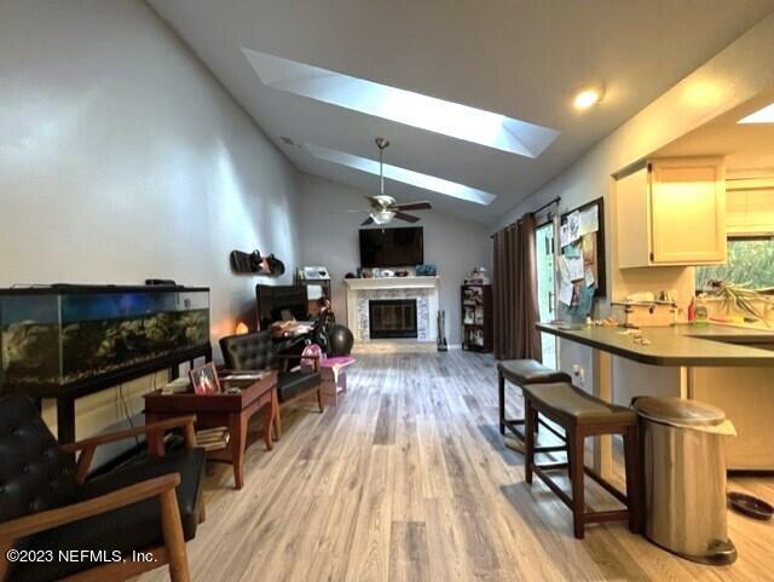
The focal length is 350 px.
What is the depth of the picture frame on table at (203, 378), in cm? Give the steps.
Edges: (204, 363), (212, 394)
Actual size ≈ 21.1 cm
Size in pixels = √((212 - 204)² + (394 - 363)²) = 32 px
Distance = focal length × actual size / size in pixels = 350 × 21.1 / 32 = 230.8 cm
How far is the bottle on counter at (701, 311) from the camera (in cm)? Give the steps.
Edges: (700, 295), (701, 322)
Actual size ≈ 19.3 cm
Size in pixels = √((701 - 700)² + (322 - 295)²) = 27 px
Distance = focal length × actual size / size in pixels = 350 × 19.3 / 27 = 250.2 cm
